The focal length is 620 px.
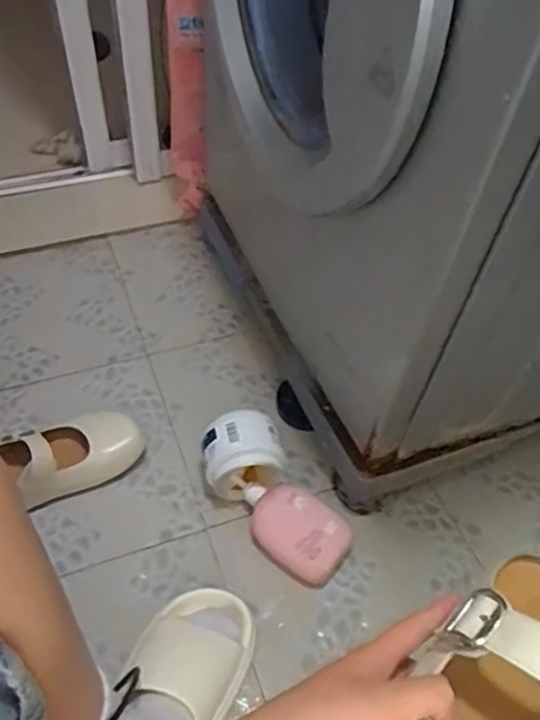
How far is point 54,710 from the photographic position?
39.6 cm

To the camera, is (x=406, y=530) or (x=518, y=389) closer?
(x=518, y=389)

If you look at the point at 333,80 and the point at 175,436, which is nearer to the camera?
the point at 333,80

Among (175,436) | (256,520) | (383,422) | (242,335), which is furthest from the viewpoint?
(242,335)

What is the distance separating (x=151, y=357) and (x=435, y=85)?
2.055 feet

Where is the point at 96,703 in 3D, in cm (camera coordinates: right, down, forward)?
(-12.6, 24.8, 44.2)

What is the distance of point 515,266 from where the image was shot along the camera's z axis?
20.10 inches

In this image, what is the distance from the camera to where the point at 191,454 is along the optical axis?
0.839 meters

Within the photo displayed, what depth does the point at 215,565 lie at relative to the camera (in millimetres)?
753

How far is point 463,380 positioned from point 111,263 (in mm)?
673

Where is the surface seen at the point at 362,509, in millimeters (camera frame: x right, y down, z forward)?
(118, 191, 790)

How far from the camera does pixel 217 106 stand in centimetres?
102.7

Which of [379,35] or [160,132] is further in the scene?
[160,132]

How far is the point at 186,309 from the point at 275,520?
1.354 feet

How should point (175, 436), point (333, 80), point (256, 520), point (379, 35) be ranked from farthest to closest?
point (175, 436) > point (256, 520) > point (333, 80) > point (379, 35)

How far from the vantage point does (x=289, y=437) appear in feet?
2.815

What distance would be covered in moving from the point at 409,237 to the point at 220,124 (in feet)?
2.078

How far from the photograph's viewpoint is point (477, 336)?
586 millimetres

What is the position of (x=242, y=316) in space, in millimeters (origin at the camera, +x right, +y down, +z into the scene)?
(-44, -71, 1003)

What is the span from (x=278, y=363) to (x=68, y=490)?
0.343 metres

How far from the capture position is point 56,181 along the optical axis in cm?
119.9

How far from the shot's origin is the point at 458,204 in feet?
1.484

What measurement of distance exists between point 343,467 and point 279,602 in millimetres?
179
